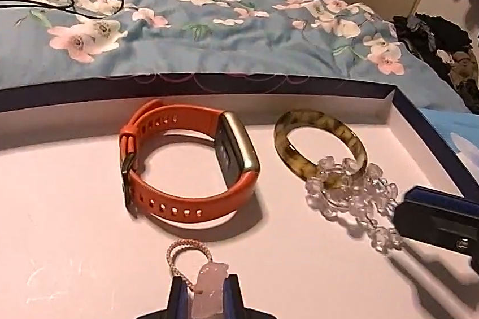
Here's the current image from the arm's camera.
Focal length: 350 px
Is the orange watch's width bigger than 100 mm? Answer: No
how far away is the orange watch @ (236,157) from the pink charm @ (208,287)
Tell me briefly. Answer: About 60 mm.
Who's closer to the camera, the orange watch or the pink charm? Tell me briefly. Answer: The pink charm is in front.
